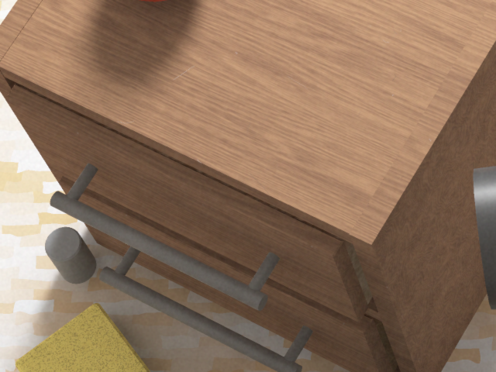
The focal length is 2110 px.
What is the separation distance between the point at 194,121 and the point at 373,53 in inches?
4.55

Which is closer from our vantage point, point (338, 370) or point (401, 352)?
point (401, 352)

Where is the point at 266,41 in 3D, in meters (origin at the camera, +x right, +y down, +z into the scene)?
(0.011, -0.088, 1.284)

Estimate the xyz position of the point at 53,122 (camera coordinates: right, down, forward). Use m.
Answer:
(-0.121, -0.040, 1.310)

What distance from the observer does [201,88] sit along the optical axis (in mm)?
1279

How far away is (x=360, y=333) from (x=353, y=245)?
10.3 centimetres

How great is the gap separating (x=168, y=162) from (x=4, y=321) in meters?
0.301

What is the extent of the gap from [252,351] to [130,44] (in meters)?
0.233

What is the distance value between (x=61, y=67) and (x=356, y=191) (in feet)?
0.686

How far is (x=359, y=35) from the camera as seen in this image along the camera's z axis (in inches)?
50.12

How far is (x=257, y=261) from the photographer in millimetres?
1329

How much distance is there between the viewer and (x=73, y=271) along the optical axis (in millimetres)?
1509

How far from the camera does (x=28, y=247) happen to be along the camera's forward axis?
1.551m

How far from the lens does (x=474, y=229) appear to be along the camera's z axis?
1376mm

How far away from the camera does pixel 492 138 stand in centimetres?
132.7

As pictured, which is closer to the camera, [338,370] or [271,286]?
[271,286]

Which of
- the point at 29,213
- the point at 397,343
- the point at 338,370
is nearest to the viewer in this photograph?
the point at 397,343

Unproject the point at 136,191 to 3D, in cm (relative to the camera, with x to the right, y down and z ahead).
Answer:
(-7.1, 0.4, 134.4)

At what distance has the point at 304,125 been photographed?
1.254m

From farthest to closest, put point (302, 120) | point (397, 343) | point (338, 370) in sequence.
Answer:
1. point (338, 370)
2. point (397, 343)
3. point (302, 120)

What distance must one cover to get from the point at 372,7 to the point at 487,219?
0.220 meters

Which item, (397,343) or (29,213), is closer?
(397,343)

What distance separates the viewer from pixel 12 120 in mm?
1601
